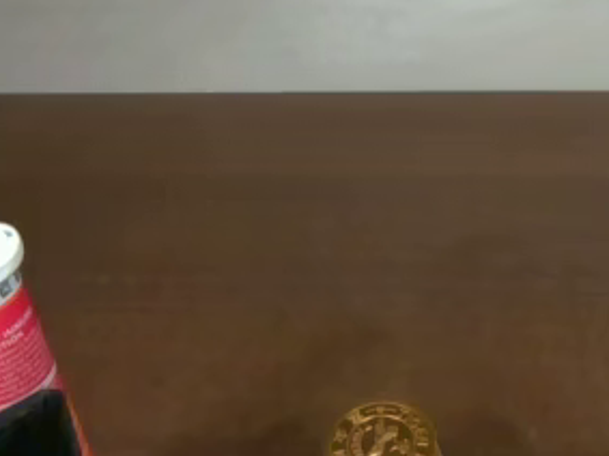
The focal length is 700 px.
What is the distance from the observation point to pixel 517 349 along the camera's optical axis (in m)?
0.346

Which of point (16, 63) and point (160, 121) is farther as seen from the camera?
point (16, 63)

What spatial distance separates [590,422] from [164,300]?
24.0 centimetres

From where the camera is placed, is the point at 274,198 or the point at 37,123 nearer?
the point at 274,198

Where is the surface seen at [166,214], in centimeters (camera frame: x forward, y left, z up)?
(50.0, 9.1, 1.0)

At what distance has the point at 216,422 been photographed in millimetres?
337

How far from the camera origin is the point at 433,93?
626 mm

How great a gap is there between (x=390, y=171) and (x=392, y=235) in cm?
8.3

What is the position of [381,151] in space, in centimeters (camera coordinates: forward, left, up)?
(54.2, -6.1, 6.0)

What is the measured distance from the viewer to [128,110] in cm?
66.8

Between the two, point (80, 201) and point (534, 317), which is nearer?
point (534, 317)

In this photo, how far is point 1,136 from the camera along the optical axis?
644 millimetres

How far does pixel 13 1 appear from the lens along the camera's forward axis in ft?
2.241

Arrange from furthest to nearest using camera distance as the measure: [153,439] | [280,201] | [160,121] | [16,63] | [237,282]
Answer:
[16,63] → [160,121] → [280,201] → [237,282] → [153,439]

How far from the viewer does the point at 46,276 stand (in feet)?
1.492

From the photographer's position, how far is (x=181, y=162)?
566 millimetres

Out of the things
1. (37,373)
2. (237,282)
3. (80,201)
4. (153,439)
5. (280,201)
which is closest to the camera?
(37,373)

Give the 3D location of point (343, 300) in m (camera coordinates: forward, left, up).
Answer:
(0.399, -0.023, -0.040)

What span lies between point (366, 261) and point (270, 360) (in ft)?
0.305

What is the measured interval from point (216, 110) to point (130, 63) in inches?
4.27

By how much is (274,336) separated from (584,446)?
16.5cm

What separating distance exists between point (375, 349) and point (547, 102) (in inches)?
13.16

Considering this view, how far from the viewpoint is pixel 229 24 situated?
64.5cm
